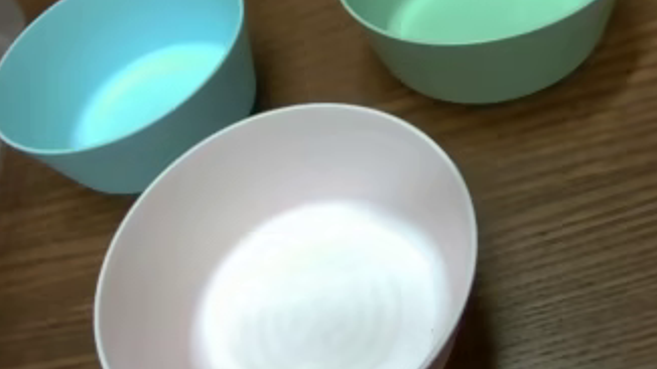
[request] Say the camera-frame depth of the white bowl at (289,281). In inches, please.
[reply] 9.4 inches
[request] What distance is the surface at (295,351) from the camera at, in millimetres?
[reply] 223 millimetres
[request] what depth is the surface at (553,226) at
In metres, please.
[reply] 0.227 metres
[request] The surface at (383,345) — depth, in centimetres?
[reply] 21.5 centimetres
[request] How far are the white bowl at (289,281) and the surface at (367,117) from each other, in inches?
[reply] 2.6 inches
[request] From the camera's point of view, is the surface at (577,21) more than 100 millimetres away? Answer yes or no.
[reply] yes
